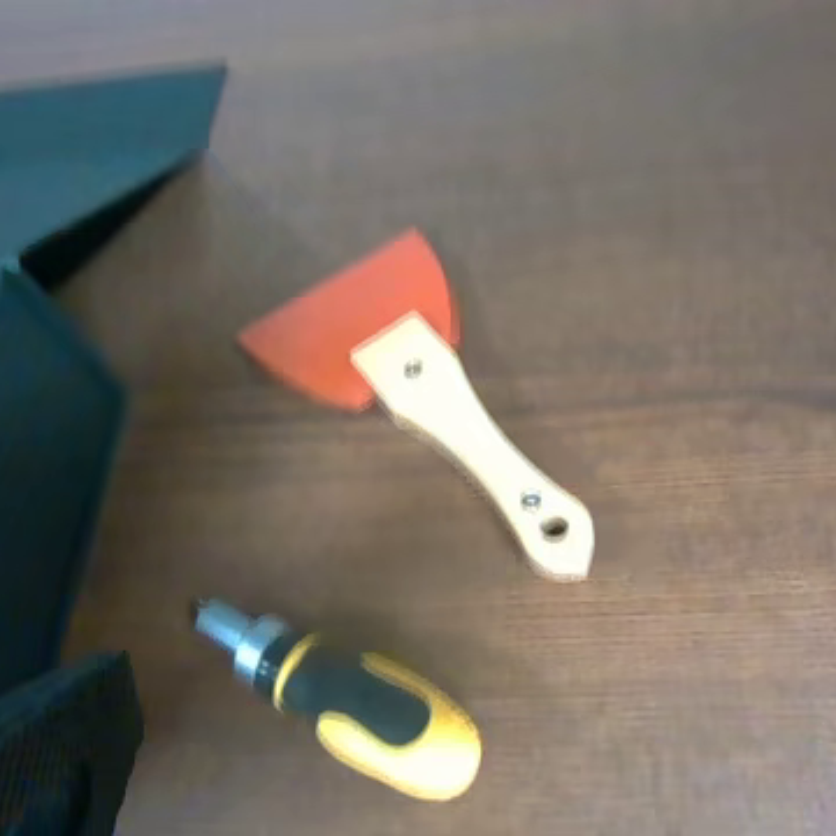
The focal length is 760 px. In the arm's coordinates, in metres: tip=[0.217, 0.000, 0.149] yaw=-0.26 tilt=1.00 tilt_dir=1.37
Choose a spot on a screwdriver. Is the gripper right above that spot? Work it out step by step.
Screwdriver: pixel (395, 730)
Spot straight below the gripper: (549, 808)
Gap right in the picture ≈ -0.043 m
Gap up in the picture ≈ 0.018 m
Picture right, in the arm's axes = (cos(yaw), sin(yaw)) = (cos(-0.26), sin(-0.26)) = (0.966, -0.257)
Picture up, in the arm's axes = (-sin(yaw), cos(yaw)) = (0.257, 0.966)
Move = gap right × picture right + gap up × picture up = -0.043 × (0.966, -0.257) + 0.018 × (0.257, 0.966) = (-0.037, 0.028) m
Target = tip + move = (0.217, 0.000) + (-0.037, 0.028) = (0.180, 0.028) m
Length of the move = √((-0.037)² + 0.028²) = 0.046 m
Lined up (within 0.02 m)? 0.046 ≥ 0.02, so no
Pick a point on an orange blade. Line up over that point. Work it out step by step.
Orange blade: pixel (303, 340)
Spot straight below the gripper: (549, 808)
Gap right in the picture ≈ -0.101 m
Gap up in the picture ≈ 0.181 m
Picture right, in the arm's axes = (cos(yaw), sin(yaw)) = (cos(-0.26), sin(-0.26)) = (0.966, -0.257)
Picture up, in the arm's axes = (-sin(yaw), cos(yaw)) = (0.257, 0.966)
Move = gap right × picture right + gap up × picture up = -0.101 × (0.966, -0.257) + 0.181 × (0.257, 0.966) = (-0.051, 0.201) m
Target = tip + move = (0.217, 0.000) + (-0.051, 0.201) = (0.166, 0.201) m
Length of the move = √((-0.051)² + 0.201²) = 0.207 m
Lined up before moving (within 0.02 m)? 0.207 ≥ 0.02, so no
